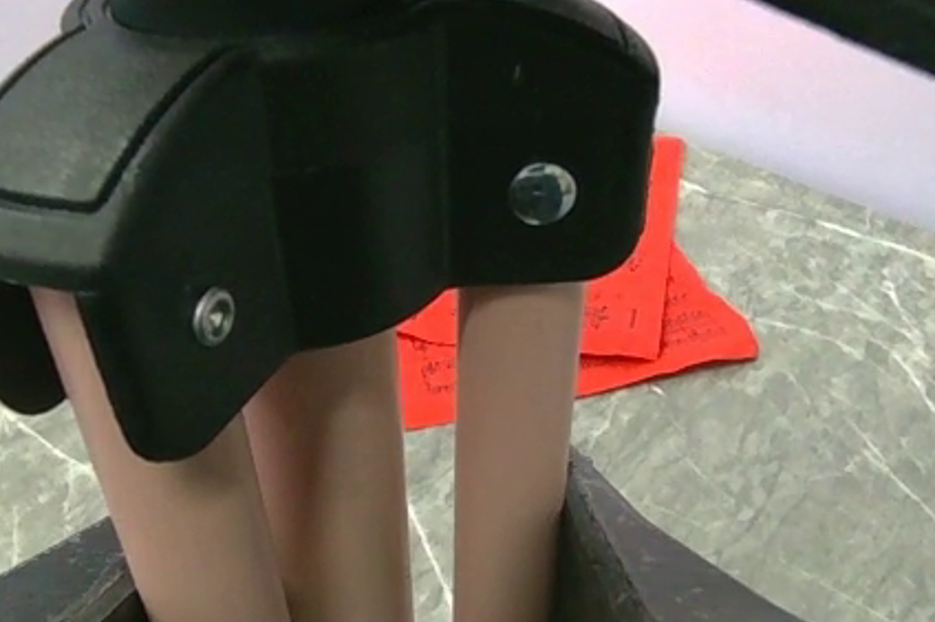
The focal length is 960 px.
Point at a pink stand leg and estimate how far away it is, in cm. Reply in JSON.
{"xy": [521, 323], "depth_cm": 9.4}
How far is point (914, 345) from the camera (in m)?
0.547
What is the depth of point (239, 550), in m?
0.084
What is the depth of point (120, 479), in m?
0.078
